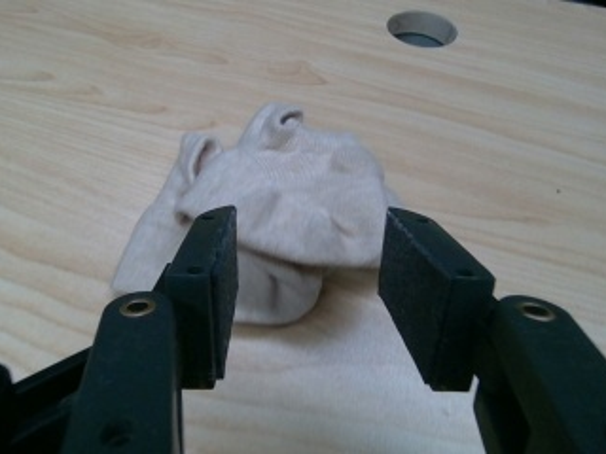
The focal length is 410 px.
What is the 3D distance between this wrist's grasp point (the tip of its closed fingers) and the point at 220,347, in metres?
0.04

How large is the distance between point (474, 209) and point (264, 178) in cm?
10.9

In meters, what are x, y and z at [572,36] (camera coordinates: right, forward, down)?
(0.190, 0.302, -0.135)

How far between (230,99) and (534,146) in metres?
0.17

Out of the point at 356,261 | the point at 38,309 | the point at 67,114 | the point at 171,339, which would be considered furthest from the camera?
the point at 67,114

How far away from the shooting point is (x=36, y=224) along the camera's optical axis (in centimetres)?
18.6

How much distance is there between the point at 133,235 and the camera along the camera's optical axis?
0.17m

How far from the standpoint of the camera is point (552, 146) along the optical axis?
0.775 ft

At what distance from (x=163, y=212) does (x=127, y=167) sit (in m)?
0.05

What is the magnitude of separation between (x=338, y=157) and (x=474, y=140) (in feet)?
0.34

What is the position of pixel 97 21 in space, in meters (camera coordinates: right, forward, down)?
(-0.151, 0.290, -0.151)

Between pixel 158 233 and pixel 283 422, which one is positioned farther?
pixel 158 233

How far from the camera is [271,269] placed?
6.35 inches

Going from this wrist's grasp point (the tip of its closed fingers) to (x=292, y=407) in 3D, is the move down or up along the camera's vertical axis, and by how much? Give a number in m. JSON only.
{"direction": "down", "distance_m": 0.058}

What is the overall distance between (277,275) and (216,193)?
3.9 cm

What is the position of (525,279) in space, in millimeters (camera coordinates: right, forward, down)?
(97, 185, 23)

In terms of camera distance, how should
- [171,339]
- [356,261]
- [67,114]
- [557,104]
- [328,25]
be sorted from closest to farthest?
[171,339]
[356,261]
[67,114]
[557,104]
[328,25]

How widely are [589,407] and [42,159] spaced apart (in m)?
0.24

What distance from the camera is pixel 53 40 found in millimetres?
274

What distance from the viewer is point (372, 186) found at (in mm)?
160

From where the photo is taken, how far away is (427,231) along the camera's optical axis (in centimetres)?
9.1

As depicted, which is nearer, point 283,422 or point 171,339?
point 171,339

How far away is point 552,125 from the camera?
0.25 metres

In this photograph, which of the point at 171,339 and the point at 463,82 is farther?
the point at 463,82

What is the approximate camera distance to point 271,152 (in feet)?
0.57

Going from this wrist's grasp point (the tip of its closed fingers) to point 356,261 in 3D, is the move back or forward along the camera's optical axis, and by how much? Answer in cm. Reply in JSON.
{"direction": "forward", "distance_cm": 3.0}

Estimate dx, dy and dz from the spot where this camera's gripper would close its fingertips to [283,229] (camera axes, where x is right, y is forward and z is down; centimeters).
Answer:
(-0.9, 3.5, -0.5)
